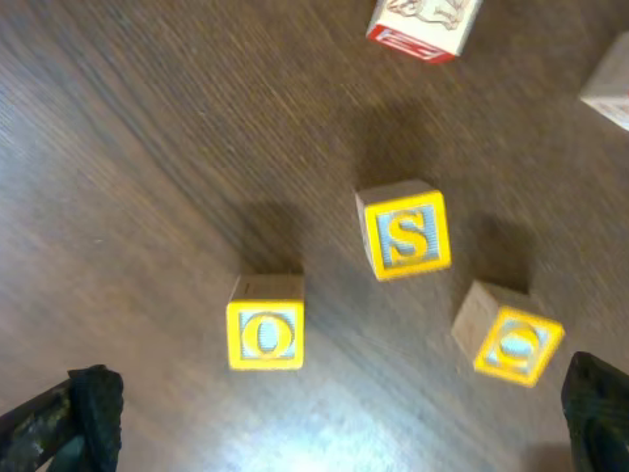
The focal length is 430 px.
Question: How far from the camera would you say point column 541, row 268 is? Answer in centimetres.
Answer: approximately 20.0 centimetres

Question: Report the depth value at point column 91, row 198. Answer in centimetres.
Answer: approximately 18.8 centimetres

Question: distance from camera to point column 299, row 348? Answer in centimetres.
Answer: approximately 17.5 centimetres

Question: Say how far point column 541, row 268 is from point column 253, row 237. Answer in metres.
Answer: approximately 0.138 metres

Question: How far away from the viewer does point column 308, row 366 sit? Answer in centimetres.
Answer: approximately 21.3 centimetres

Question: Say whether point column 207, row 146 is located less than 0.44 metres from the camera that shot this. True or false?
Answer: true

